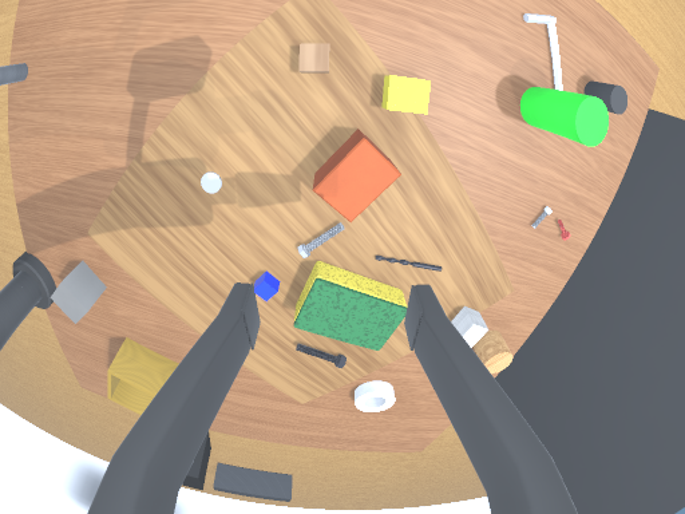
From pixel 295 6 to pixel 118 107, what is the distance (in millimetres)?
185

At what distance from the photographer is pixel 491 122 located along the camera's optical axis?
0.806 ft

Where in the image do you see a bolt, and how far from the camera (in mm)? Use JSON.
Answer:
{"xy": [319, 240], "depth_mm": 292}

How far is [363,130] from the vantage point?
0.816ft

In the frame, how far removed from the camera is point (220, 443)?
2067mm

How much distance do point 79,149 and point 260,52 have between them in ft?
0.711

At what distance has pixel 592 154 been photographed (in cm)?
25.8

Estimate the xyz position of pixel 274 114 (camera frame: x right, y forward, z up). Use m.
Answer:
(-0.056, 0.238, 0.119)

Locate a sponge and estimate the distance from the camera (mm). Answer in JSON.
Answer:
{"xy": [349, 307], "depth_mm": 301}

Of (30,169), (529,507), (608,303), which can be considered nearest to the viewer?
(529,507)

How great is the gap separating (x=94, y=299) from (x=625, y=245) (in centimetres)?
81.7

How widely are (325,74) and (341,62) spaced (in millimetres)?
16

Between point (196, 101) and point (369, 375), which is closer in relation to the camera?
point (196, 101)

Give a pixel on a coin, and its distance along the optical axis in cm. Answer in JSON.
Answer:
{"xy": [210, 182], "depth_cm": 26.3}

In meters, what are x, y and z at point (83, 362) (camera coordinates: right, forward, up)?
(-0.471, 0.408, -0.191)

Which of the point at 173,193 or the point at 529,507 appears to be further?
the point at 173,193

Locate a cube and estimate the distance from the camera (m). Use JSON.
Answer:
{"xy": [266, 285], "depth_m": 0.305}

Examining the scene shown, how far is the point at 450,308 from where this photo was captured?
35.8cm

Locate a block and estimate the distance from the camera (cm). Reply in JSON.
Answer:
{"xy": [355, 176], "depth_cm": 22.1}

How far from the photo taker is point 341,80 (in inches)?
8.90

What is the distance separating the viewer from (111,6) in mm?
163

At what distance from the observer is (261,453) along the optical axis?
7.034ft
